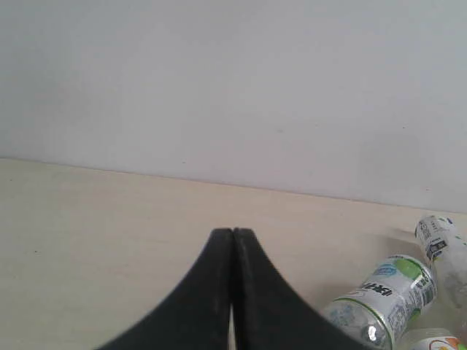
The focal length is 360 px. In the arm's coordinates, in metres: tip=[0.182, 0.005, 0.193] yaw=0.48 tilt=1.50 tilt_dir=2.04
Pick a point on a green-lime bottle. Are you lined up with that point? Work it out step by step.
Green-lime bottle: at (382, 299)
Where the gripper would land if lowered vertically: below the picture
Error right in the picture ≈ 0.178 m
Error up in the picture ≈ 0.180 m
Picture right, in the arm's axes = (cos(yaw), sin(yaw)) = (cos(0.48), sin(0.48)) = (0.887, 0.462)
Picture up, in the arm's axes = (-sin(yaw), cos(yaw)) = (-0.462, 0.887)
Move = error right × picture right + error up × picture up = 0.178 × (0.887, 0.462) + 0.180 × (-0.462, 0.887) = (0.075, 0.242) m
New position = tip + move = (0.182, 0.005) + (0.075, 0.242) = (0.257, 0.247) m
Distance to move = √(0.075² + 0.242²) = 0.253 m
Lined up (within 0.02 m)? 0.253 ≥ 0.02, so no
